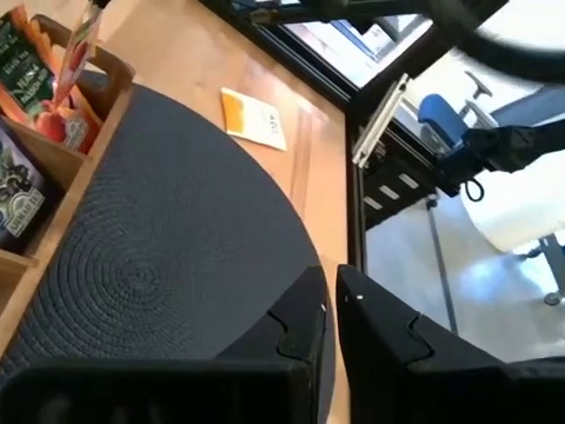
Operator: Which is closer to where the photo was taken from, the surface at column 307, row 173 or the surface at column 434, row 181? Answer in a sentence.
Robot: Comparing the surface at column 307, row 173 and the surface at column 434, row 181, the smaller distance from the camera belongs to the surface at column 307, row 173.
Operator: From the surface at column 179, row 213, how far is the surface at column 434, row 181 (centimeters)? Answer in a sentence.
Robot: The real-world distance between the surface at column 179, row 213 and the surface at column 434, row 181 is approximately 53.5 cm.
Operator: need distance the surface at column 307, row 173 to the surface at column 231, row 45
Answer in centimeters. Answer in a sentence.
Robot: The distance separating the surface at column 307, row 173 and the surface at column 231, row 45 is roughly 20.1 cm.
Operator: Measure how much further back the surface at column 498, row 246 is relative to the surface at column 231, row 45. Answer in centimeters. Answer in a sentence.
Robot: From the viewpoint, the surface at column 498, row 246 is farther than the surface at column 231, row 45 by approximately 273.3 cm.
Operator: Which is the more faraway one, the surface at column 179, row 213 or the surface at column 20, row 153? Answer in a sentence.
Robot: Checking the surface at column 179, row 213 against the surface at column 20, row 153, the farther from the camera turns out to be the surface at column 179, row 213.
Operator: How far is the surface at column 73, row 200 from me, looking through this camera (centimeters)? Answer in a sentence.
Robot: Relative to the camera, the surface at column 73, row 200 sits at a depth of 21.8 cm.
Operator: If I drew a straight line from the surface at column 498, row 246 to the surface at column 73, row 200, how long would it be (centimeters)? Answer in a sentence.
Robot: In the real scene, the surface at column 498, row 246 and the surface at column 73, row 200 are separated by 362.2 cm, point to point.
